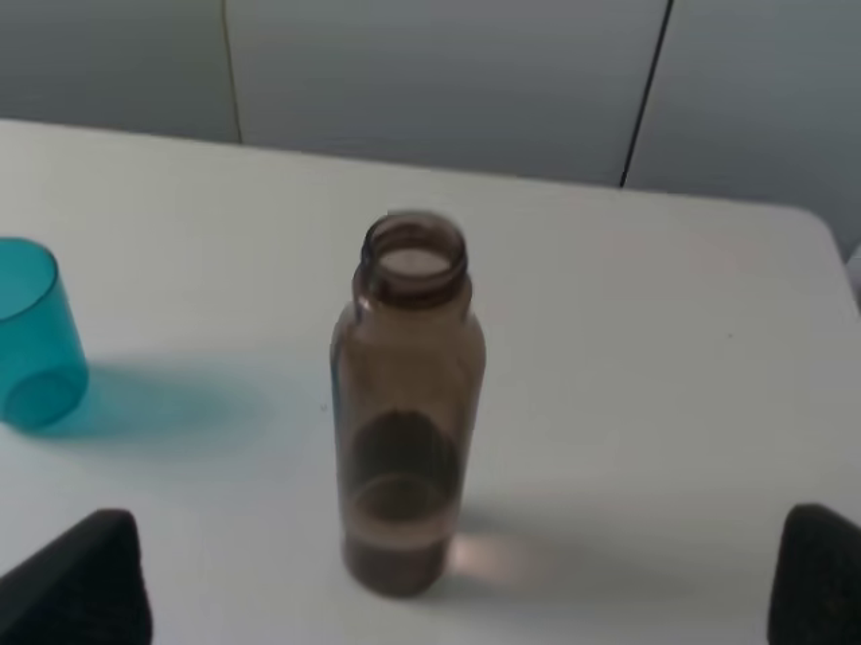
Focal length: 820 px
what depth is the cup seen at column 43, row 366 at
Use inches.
Around 18.2 inches

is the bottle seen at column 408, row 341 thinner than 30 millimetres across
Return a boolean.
False

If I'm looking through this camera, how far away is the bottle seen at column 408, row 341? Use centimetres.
Around 30.9 centimetres

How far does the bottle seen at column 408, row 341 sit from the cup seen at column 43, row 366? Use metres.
Around 0.259 metres

